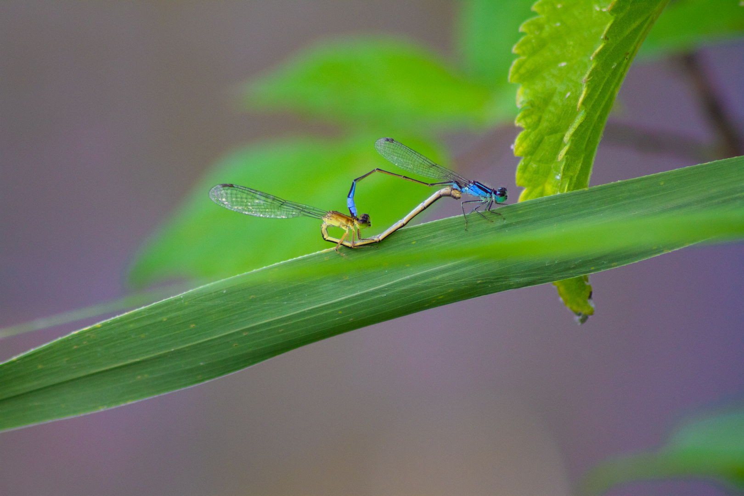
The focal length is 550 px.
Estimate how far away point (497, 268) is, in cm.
4.4
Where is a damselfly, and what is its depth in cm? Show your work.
Position in the image: (298, 209)
Endpoints: (209, 195), (459, 198)
Apparent span = sqrt((459 - 209)^2 + (198 - 195)^2) = 250 px
Actual span ≈ 3.5 cm
Distance from the camera = focal length * actual span / apparent span = 550 * 3.5 / 250 = 7.7 cm
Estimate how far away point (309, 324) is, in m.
0.044
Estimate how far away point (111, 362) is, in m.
0.044
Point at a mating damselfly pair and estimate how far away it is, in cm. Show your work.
Position in the image: (363, 220)
Endpoints: (216, 202), (504, 189)
Apparent span = sqrt((504 - 216)^2 + (202 - 189)^2) = 288 px
Actual span ≈ 4.1 cm
Distance from the camera = focal length * actual span / apparent span = 550 * 4.1 / 288 = 7.8 cm
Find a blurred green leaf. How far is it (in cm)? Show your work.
Position in the image: (285, 179)
Endpoints: (131, 271), (434, 148)
Apparent span = sqrt((434 - 131)^2 + (271 - 148)^2) = 327 px
Actual span ≈ 4.9 cm
Distance from the camera = focal length * actual span / apparent span = 550 * 4.9 / 327 = 8.2 cm
